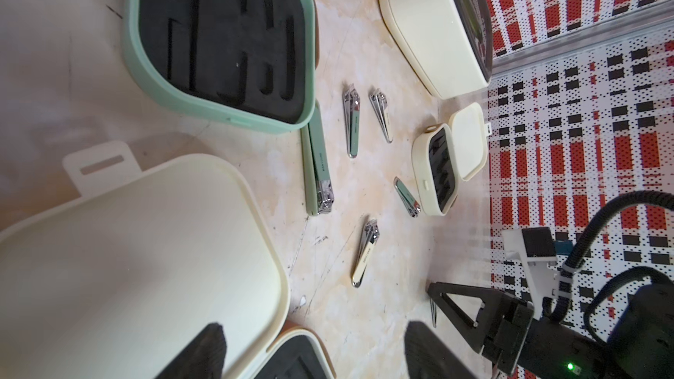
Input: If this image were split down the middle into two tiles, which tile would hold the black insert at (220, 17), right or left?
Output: left
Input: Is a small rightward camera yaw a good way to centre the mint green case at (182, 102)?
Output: no
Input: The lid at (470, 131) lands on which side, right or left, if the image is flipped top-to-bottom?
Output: right
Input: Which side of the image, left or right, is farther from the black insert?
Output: right
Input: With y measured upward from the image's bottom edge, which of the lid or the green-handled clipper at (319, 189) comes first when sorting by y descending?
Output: the lid
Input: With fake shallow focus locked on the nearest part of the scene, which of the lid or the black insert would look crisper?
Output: the black insert
